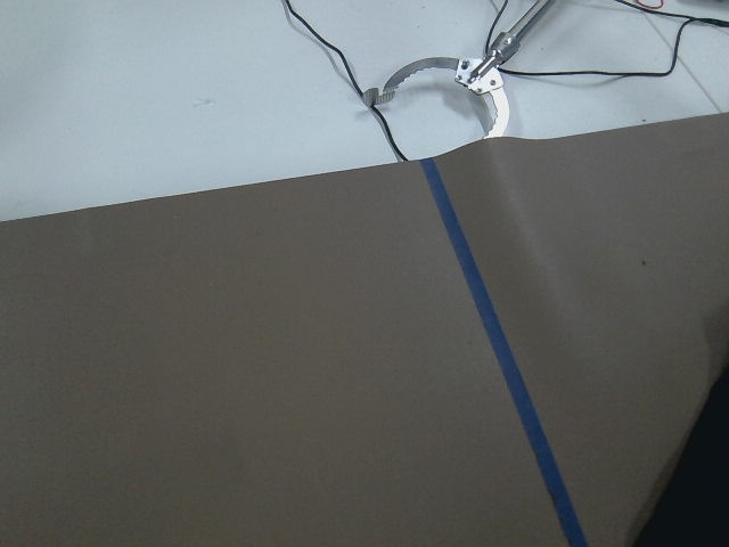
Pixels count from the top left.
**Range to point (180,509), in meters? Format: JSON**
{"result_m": 0.263}

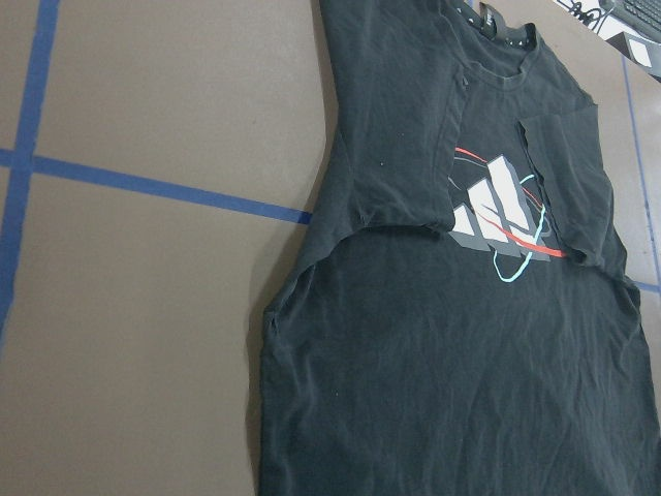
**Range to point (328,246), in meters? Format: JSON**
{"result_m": 0.344}

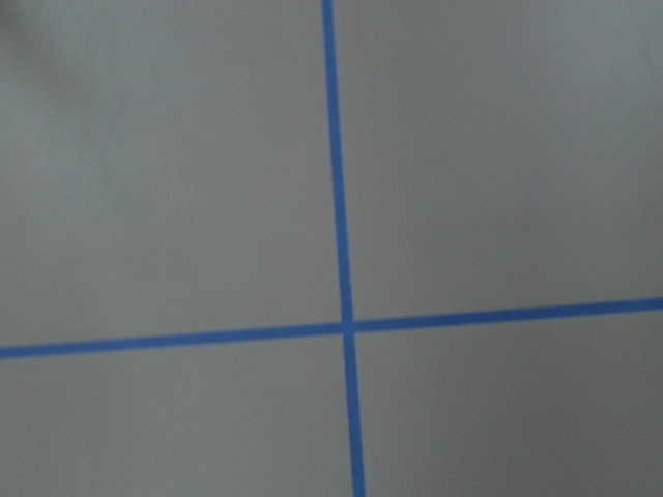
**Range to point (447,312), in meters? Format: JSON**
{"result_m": 0.397}

